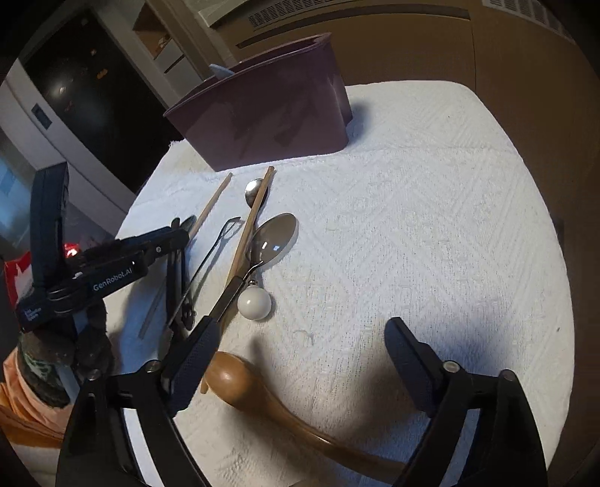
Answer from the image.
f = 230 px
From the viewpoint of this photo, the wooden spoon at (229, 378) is 120 mm away.
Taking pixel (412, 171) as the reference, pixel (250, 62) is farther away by 26 mm.
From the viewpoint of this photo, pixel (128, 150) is 1625 mm away.
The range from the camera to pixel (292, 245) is 169 mm.
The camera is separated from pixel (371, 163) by 180 mm.
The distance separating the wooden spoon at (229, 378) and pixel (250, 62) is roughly 297 mm.
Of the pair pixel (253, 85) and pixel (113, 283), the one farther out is pixel (253, 85).
